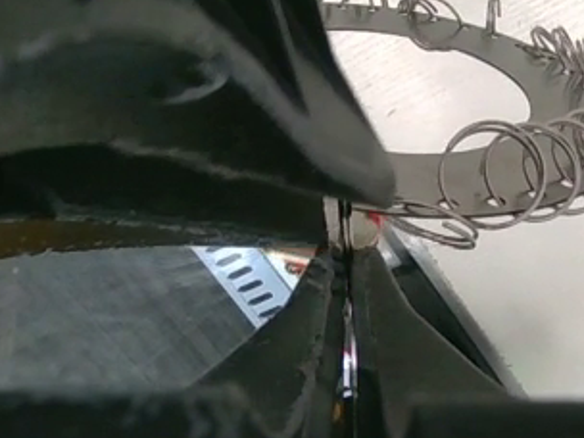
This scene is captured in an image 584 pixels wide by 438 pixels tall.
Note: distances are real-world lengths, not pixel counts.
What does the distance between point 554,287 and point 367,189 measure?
0.320 metres

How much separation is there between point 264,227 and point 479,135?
27.7 cm

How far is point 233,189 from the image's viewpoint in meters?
0.117

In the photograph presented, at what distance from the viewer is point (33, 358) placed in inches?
21.75

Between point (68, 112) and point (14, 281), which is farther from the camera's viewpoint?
point (14, 281)

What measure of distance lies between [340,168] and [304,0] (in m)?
0.031

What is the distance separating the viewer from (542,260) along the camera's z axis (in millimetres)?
407

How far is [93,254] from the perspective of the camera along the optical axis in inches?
19.15

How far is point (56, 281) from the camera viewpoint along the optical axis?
1.665 feet

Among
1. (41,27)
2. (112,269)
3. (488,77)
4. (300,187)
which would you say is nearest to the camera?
(41,27)

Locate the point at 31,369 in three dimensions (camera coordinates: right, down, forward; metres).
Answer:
(-0.184, 0.106, 0.558)

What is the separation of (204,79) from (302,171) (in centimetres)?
3.6

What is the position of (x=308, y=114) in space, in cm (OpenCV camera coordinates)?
(0.3, -1.6, 11.2)

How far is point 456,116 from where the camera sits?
375 mm

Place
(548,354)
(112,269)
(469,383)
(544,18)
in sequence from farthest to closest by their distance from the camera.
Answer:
(112,269)
(548,354)
(544,18)
(469,383)

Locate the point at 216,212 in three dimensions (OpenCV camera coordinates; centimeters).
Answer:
(-1.1, -0.1, 11.5)

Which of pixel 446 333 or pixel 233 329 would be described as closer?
pixel 446 333

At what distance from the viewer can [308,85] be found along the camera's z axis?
11.9 cm

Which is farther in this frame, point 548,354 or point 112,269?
point 112,269

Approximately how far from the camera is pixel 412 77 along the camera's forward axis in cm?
37.0

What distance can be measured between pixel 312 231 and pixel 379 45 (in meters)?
0.247

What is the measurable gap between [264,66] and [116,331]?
441 millimetres

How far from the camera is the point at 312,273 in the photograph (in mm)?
123
